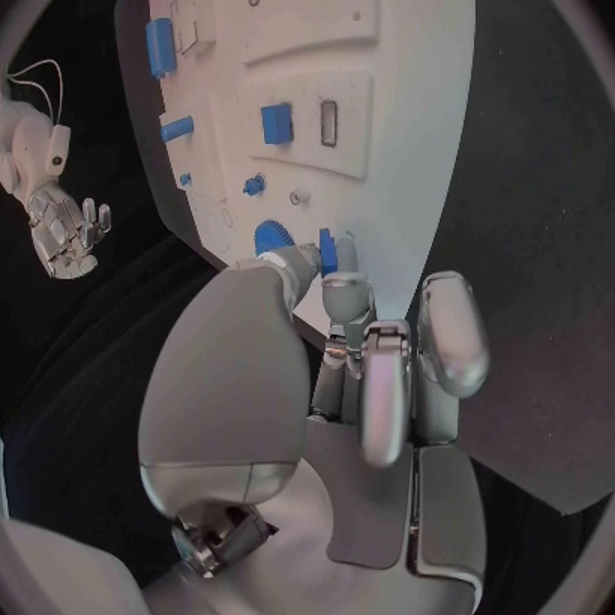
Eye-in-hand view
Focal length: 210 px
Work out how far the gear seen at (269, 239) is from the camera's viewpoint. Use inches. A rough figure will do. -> That's 8 inches.
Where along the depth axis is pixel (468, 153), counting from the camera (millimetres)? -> Depth: 76 millimetres.
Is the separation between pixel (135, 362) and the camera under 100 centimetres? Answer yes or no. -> yes
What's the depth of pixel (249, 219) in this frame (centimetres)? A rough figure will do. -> Pixel (249, 219) sits about 23 centimetres away.
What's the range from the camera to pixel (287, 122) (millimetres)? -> Looks like 120 millimetres.
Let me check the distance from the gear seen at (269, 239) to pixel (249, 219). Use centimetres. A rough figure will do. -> Somewhere around 5 centimetres.
